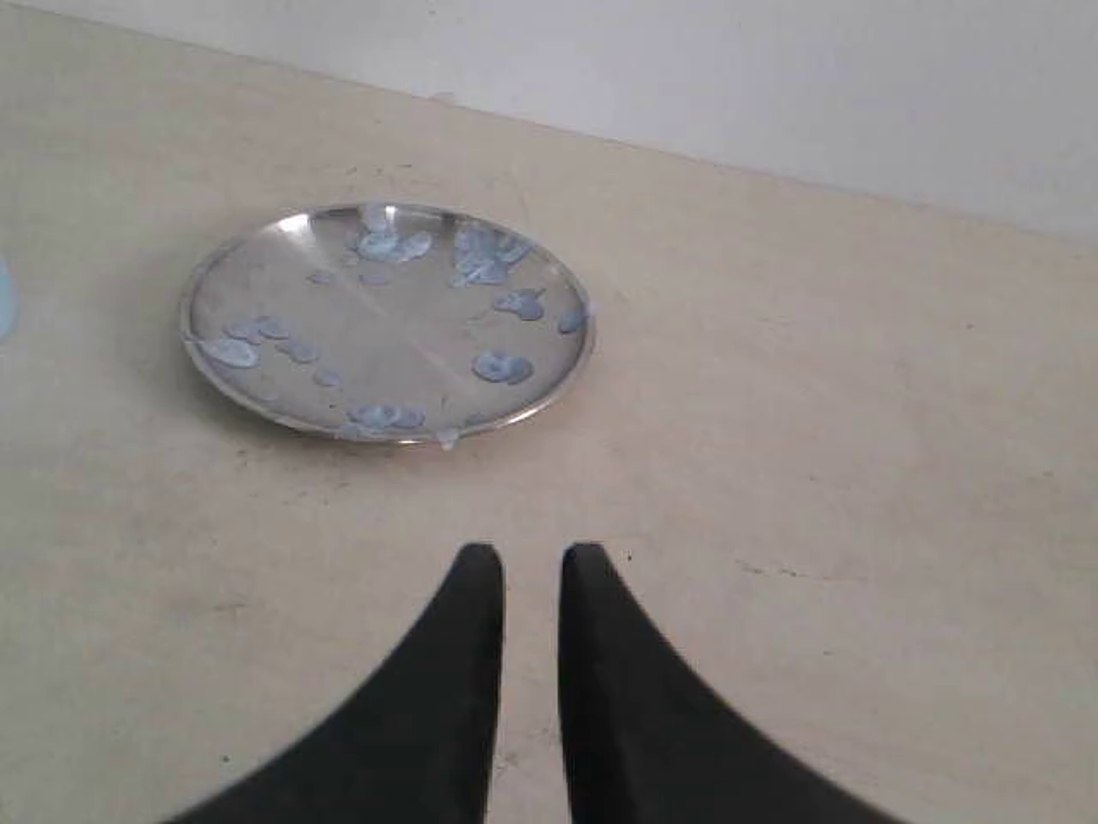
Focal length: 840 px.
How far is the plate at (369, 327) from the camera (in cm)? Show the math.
Real size: about 20.0 cm
Opposite edges: (182, 307), (592, 339)
Apparent size = sqrt((592 - 182)^2 + (339 - 307)^2) = 411 px
Depth = focal length * real size / apparent size = 840 * 20.0 / 411 = 40.9 cm
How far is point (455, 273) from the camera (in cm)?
48.4
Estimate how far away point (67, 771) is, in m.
0.247
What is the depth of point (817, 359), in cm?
46.5
